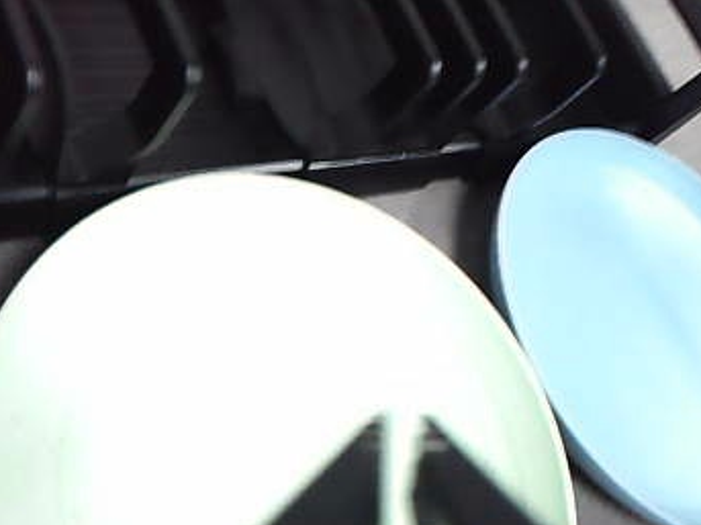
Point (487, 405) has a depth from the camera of 343 millimeters.
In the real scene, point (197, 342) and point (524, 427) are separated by 123 millimeters, point to point.
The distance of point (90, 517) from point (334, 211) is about 133 millimeters.
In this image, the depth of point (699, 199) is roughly 471 millimeters.
